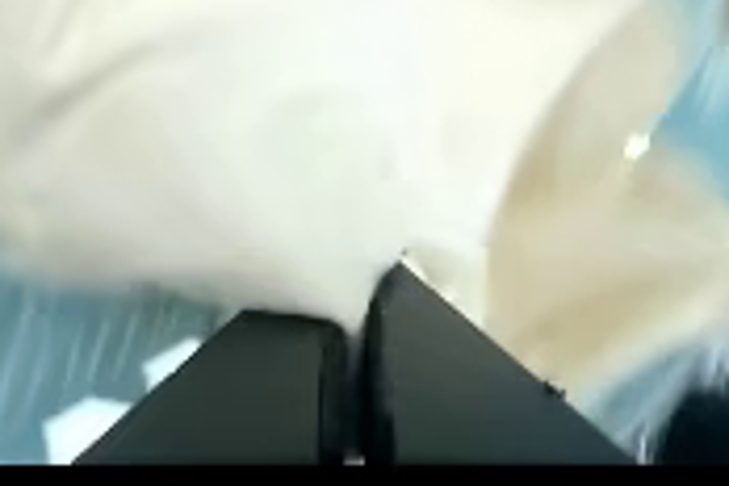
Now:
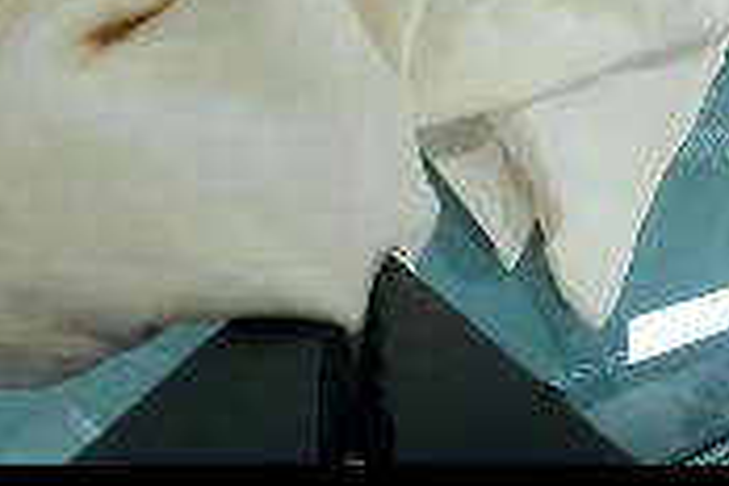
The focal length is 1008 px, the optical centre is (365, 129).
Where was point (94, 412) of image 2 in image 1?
out of view
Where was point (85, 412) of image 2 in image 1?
out of view
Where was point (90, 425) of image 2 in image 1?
out of view
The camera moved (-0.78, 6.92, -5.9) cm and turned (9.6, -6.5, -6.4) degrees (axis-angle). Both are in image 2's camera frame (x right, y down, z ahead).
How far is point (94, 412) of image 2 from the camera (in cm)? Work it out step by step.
In image 1: out of view, so can't triangulate
Depth: about 28.7 cm
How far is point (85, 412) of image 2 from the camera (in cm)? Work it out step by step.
In image 1: out of view, so can't triangulate
Depth: about 28.5 cm
